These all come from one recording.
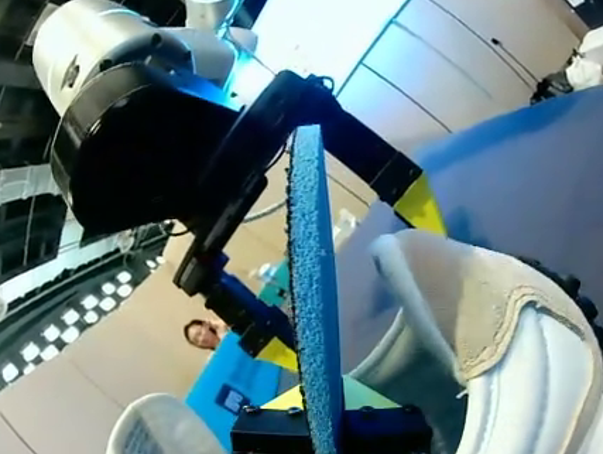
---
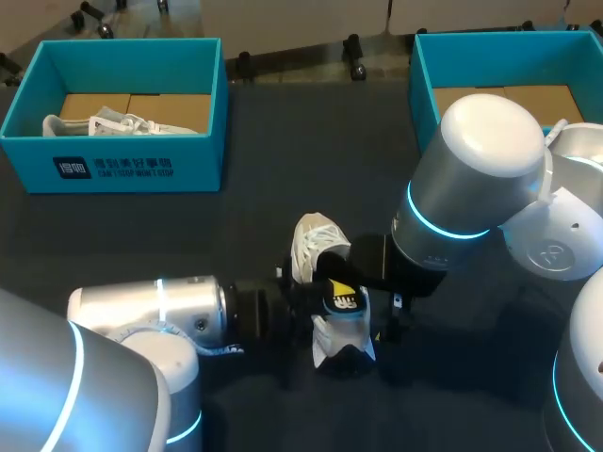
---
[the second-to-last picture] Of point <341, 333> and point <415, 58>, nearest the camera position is point <341, 333>.
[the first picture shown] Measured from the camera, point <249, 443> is 6.6 centimetres away.
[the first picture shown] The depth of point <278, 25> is 139.1 centimetres.
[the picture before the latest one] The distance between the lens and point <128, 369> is 181.8 centimetres.
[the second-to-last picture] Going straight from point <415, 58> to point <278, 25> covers 98.8 centimetres.
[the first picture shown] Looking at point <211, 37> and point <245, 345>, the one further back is point <211, 37>.
